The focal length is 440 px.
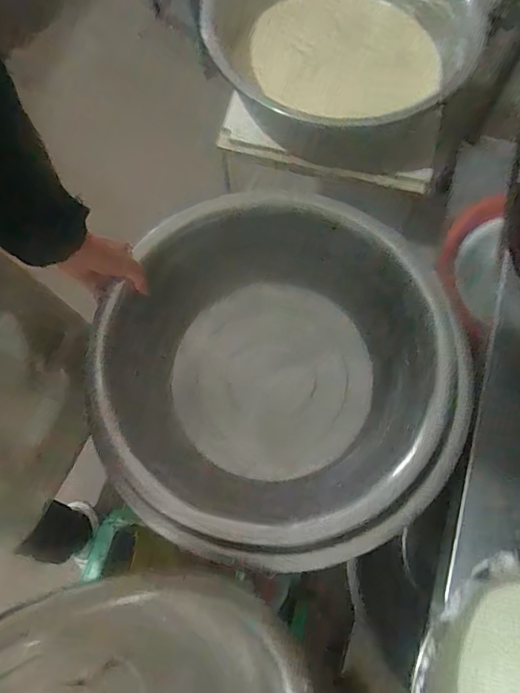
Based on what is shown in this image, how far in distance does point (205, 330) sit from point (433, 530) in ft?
1.869

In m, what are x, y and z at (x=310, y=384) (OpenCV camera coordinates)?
(0.088, 0.066, 0.749)

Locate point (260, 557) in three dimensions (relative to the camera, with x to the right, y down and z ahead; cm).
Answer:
(0.1, 27.2, 54.7)

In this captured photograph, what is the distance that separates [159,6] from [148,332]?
1247 millimetres

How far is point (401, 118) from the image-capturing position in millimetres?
736

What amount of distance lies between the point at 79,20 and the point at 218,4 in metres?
0.908

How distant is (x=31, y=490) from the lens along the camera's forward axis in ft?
2.278

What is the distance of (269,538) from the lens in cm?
52.6

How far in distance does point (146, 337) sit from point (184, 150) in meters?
1.132

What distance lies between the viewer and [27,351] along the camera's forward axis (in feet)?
2.039

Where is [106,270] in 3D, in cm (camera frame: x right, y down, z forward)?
(-20.3, -9.9, 59.6)

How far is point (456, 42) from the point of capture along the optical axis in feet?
2.553

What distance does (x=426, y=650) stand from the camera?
40.6cm

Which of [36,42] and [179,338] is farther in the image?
[36,42]

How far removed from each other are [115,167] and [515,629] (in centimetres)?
198.2

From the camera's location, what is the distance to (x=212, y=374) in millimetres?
758

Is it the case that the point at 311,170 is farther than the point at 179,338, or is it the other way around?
the point at 311,170

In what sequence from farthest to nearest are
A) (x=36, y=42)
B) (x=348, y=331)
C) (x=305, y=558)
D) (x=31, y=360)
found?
(x=36, y=42) > (x=348, y=331) > (x=31, y=360) > (x=305, y=558)

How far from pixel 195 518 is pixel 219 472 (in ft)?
0.453

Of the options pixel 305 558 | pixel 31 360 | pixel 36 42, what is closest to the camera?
pixel 305 558

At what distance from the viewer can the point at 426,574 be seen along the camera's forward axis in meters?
0.789

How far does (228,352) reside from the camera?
760mm

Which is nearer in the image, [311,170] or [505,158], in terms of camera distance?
[311,170]
